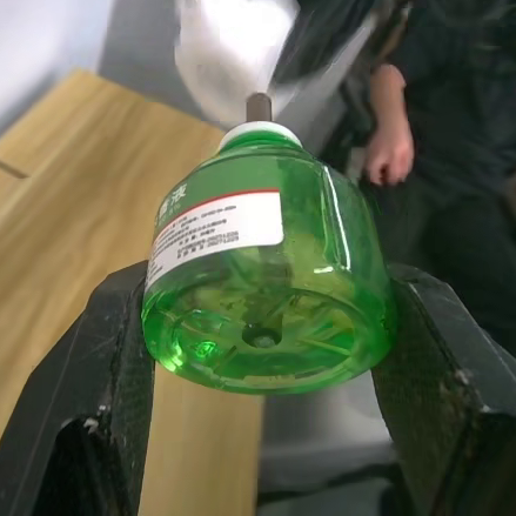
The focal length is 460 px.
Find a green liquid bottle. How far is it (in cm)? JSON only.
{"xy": [268, 297], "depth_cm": 6.8}
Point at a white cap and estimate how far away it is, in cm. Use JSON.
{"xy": [249, 127], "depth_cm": 10.1}
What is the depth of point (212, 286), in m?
0.068
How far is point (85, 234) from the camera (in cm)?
40.5
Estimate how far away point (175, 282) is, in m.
0.069
